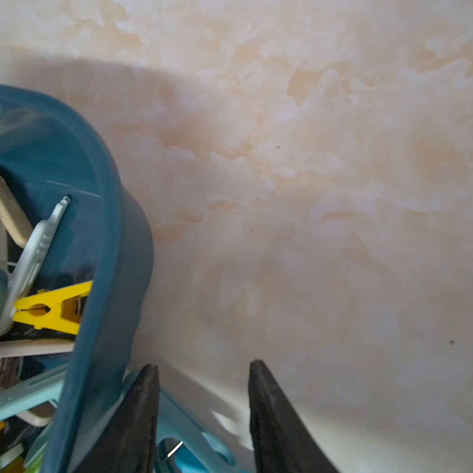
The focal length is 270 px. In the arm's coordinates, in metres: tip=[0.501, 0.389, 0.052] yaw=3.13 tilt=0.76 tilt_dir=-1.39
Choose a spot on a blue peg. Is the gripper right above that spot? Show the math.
Blue peg: at (195, 442)
Going straight down, the gripper lands at: (219, 365)
Error right in the picture ~ -0.009 m
Error up in the picture ~ -0.026 m
Picture right, in the arm's axes = (cos(yaw), sin(yaw)) = (cos(3.13), sin(3.13)) = (-1.000, 0.012)
Picture up, in the arm's axes = (-sin(yaw), cos(yaw)) = (-0.012, -1.000)
Move = error right * picture right + error up * picture up = -0.009 * (-1.000, 0.012) + (-0.026) * (-0.012, -1.000) = (0.009, 0.026) m
New position = tip + move = (0.501, 0.389) + (0.009, 0.026) = (0.510, 0.415) m
Distance to move = sqrt(0.009**2 + 0.026**2) = 0.028 m
Lined up (within 0.02 m)? 0.028 >= 0.02, so no
